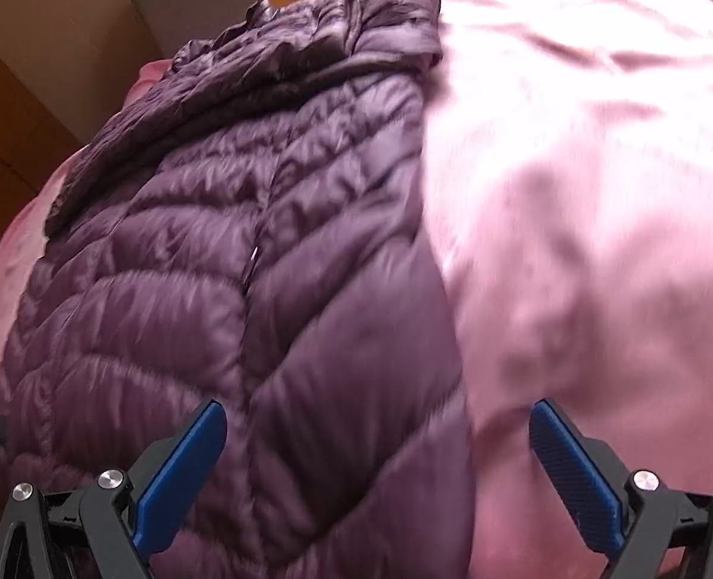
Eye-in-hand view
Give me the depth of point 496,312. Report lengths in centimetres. roughly 11.8 centimeters
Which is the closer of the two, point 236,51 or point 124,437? point 124,437
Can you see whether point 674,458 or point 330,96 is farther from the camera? point 330,96
